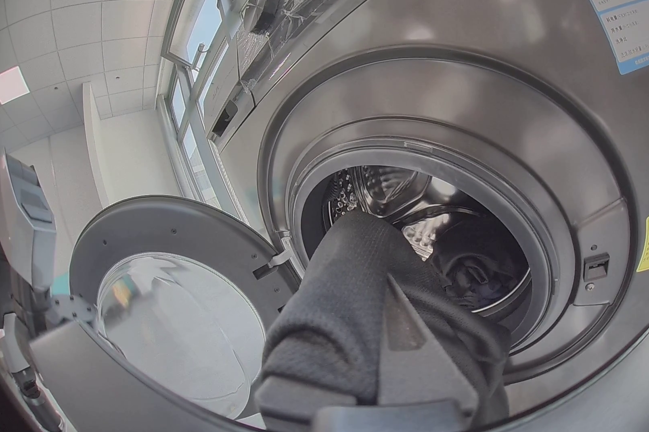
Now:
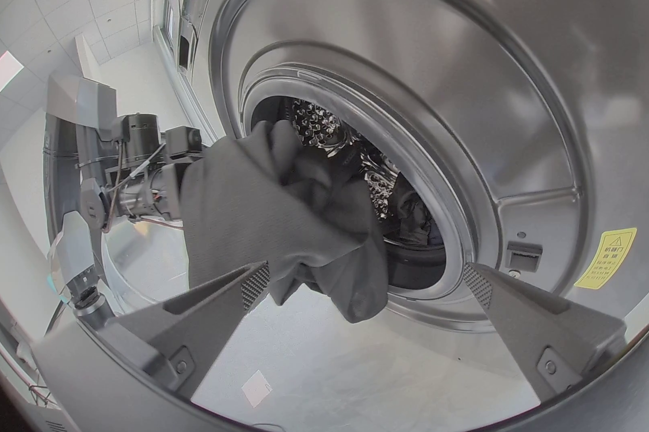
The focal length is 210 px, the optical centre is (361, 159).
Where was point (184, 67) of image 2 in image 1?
[218, 134]
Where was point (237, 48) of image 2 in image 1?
[311, 121]
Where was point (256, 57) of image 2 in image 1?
[339, 129]
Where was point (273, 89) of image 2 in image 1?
[360, 160]
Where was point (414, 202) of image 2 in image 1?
[459, 265]
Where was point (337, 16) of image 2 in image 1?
[453, 99]
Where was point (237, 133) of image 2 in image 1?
[276, 208]
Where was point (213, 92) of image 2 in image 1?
[257, 164]
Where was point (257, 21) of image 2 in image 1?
[352, 96]
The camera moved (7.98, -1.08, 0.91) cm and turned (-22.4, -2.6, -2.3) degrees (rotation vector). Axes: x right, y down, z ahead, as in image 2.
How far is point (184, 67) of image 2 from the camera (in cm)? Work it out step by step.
In image 1: (218, 134)
Lens distortion: too large to triangulate
Depth ≈ 29.2 cm
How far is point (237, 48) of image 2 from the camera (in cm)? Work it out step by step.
In image 1: (311, 121)
Lens distortion: too large to triangulate
Depth ≈ 16.7 cm
